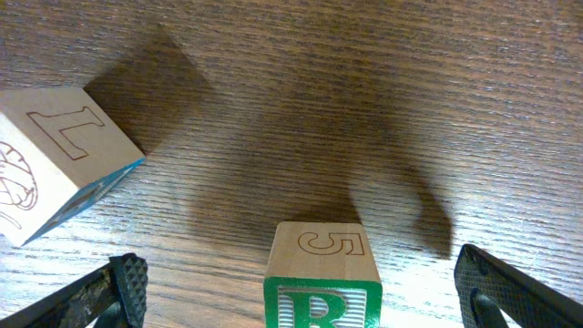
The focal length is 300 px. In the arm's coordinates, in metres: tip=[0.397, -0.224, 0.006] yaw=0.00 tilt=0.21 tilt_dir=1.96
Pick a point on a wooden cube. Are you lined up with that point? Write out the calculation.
Wooden cube: at (322, 287)
Spot straight below the gripper: (289, 268)
Gap right in the picture ≈ 0.010 m
Gap up in the picture ≈ 0.008 m (measured in the arm's xy plane; from this camera angle, the point appears below the landing spot)
Picture right, in the arm's axes = (cos(yaw), sin(yaw)) = (cos(0.00), sin(0.00)) = (1.000, 0.000)
Picture up, in the arm's axes = (-sin(yaw), cos(yaw)) = (0.000, 1.000)
Move = gap right × picture right + gap up × picture up = 0.010 × (1.000, 0.000) + 0.008 × (0.000, 1.000) = (0.010, 0.008) m
Goal = tip + move = (0.397, -0.224) + (0.010, 0.008) = (0.407, -0.216) m
Distance to move = √(0.010² + 0.008²) = 0.013 m
Lined up (within 0.02 m)? 0.013 < 0.02, so yes
